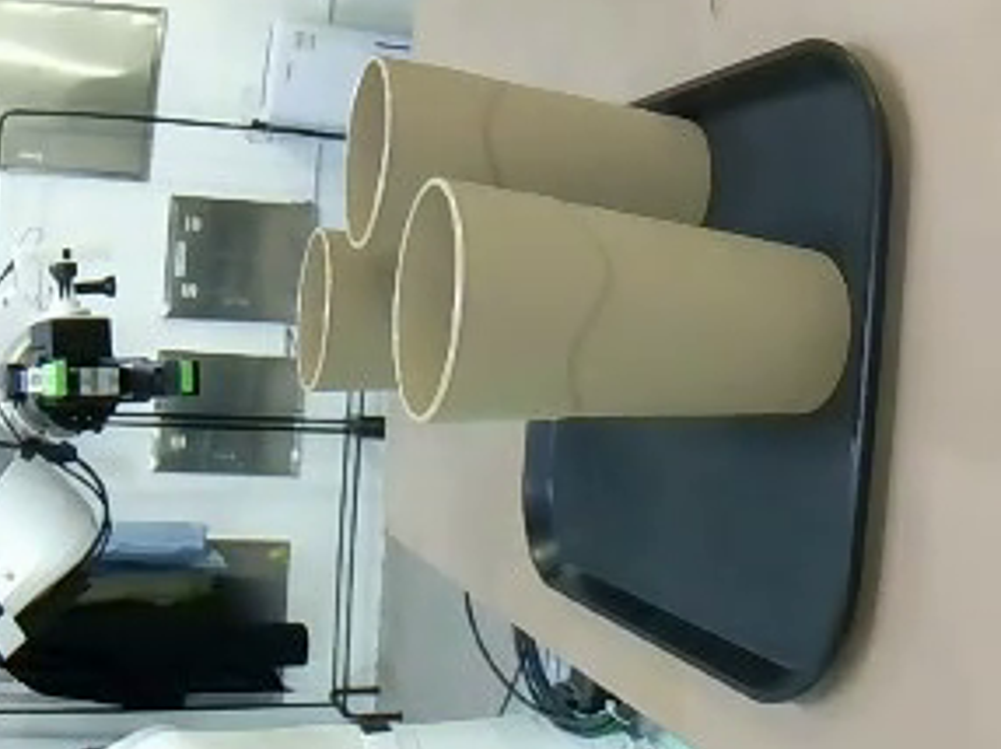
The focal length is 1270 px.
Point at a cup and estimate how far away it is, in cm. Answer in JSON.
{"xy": [421, 120], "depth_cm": 50.9}
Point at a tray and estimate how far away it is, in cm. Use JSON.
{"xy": [708, 537], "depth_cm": 56.6}
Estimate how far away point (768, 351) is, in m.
0.453
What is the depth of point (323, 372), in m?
0.634
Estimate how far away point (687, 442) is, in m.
0.587
